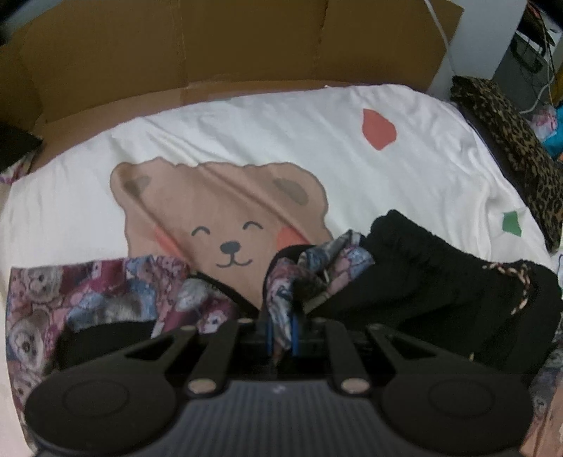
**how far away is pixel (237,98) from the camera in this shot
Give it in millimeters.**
It's 302mm away.

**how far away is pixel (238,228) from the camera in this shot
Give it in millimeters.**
It's 207mm away.

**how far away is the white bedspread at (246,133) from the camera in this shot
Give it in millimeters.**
It's 262mm away.

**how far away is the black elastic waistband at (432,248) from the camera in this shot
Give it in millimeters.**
It's 185mm away.

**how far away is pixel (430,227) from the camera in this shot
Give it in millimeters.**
It's 228mm away.

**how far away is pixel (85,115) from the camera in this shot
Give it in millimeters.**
It's 315mm away.

